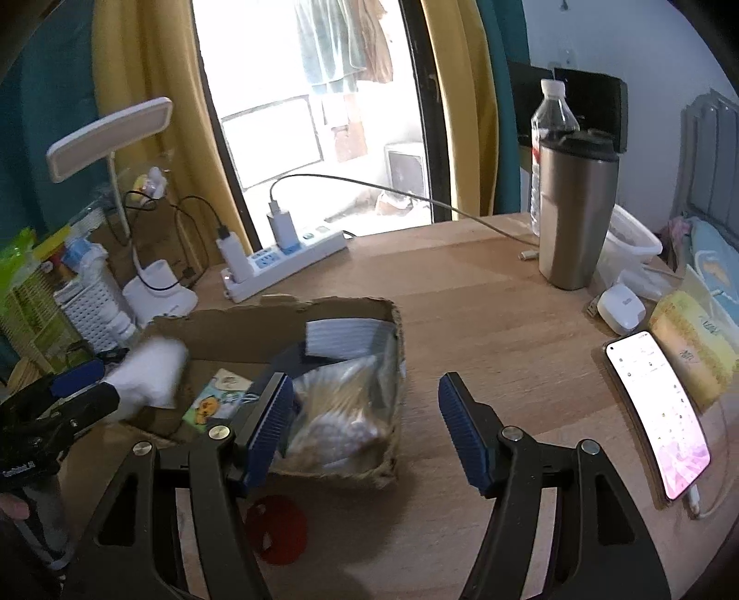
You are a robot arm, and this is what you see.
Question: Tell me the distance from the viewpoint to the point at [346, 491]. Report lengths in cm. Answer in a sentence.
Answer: The photo places the point at [346, 491] at a depth of 16.1 centimeters.

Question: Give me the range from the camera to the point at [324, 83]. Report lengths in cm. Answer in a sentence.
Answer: The point at [324, 83] sits 124.3 centimeters from the camera.

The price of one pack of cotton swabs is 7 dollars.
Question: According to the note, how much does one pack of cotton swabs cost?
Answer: One pack of cotton swabs costs 7 dollars.

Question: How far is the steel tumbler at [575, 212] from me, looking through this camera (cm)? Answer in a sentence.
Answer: The camera sees the steel tumbler at [575, 212] at a depth of 20.5 centimeters.

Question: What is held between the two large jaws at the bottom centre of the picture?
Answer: Nothing, the jaws are open

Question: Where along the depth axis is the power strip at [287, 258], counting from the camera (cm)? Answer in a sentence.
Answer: The camera sees the power strip at [287, 258] at a depth of 37.9 centimeters.

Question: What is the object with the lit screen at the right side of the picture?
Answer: It is a smartphone with a charging cable plugged in.

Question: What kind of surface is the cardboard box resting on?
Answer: The box is resting on a light brown wooden tabletop.

